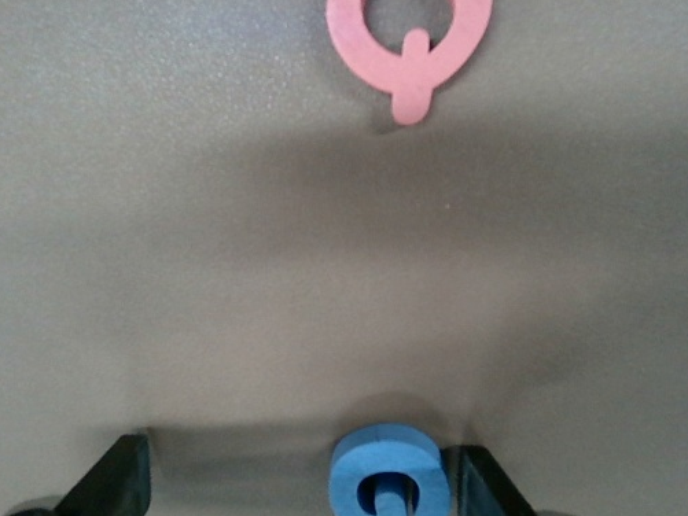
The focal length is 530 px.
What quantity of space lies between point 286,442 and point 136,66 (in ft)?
0.33

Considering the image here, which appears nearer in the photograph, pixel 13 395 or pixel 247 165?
pixel 247 165

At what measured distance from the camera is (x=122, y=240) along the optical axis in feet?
0.43

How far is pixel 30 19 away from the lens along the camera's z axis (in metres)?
0.12

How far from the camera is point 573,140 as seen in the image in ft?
0.39

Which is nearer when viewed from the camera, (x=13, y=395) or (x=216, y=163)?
(x=216, y=163)

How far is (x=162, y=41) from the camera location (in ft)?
0.39

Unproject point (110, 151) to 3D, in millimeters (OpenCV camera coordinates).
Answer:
(-56, -25, 126)

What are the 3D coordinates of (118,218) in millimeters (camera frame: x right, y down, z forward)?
(-55, -10, 130)

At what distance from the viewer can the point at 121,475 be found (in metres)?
0.13

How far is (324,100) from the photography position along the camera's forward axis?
0.12 metres

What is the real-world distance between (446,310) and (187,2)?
0.302 ft

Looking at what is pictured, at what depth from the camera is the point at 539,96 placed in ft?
0.38

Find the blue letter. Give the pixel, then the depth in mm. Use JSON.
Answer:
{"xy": [390, 483], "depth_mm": 138}

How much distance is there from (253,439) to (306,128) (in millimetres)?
84

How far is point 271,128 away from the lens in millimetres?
122

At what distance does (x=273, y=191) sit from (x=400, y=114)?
0.113ft
